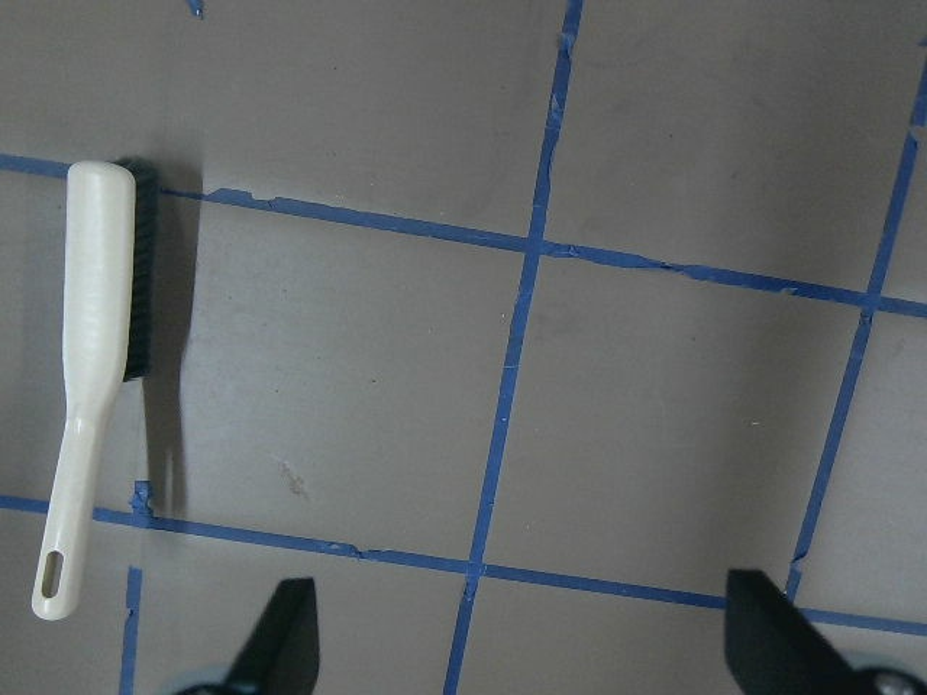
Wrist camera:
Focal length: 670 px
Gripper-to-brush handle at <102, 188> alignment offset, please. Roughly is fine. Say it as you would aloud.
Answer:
nine inches left / five inches up
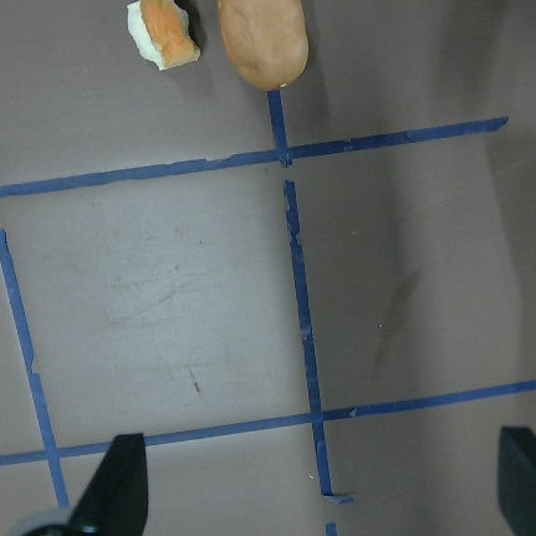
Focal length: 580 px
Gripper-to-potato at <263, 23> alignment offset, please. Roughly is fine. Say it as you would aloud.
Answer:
one inch left / seven inches up
